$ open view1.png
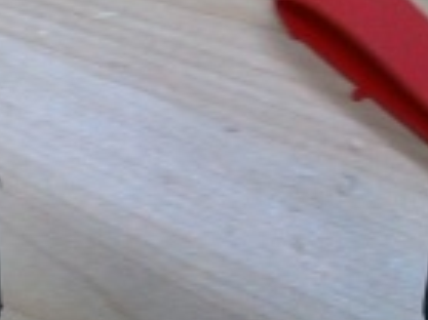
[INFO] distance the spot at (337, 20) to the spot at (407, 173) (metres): 0.036
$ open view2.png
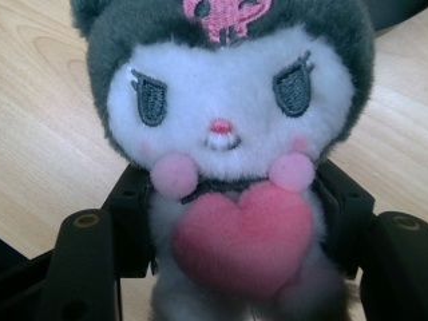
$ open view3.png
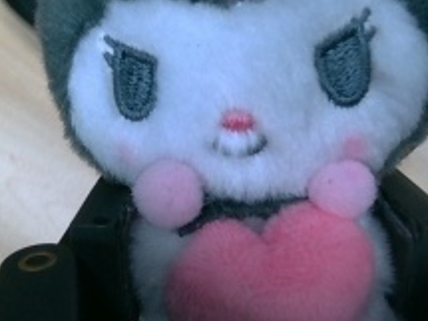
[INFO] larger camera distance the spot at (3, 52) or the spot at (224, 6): spot at (3, 52)
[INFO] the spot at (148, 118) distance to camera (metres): 0.069
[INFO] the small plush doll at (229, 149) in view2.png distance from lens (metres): 0.067
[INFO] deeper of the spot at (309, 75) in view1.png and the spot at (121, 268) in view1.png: spot at (309, 75) in view1.png
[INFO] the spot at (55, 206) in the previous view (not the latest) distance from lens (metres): 0.207
